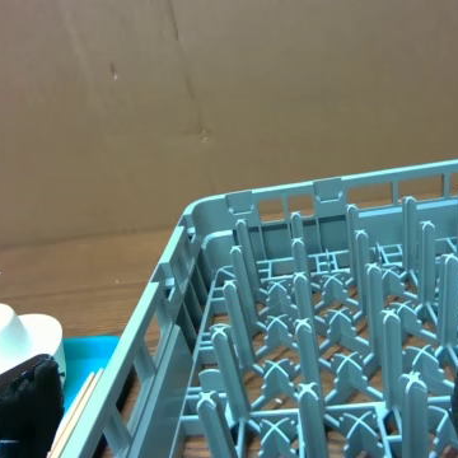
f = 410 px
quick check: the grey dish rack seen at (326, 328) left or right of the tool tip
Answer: right
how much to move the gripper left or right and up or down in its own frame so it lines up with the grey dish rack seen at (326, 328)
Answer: right 6.2 centimeters and down 16.8 centimeters
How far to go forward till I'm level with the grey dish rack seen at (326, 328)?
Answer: 23.2 centimeters
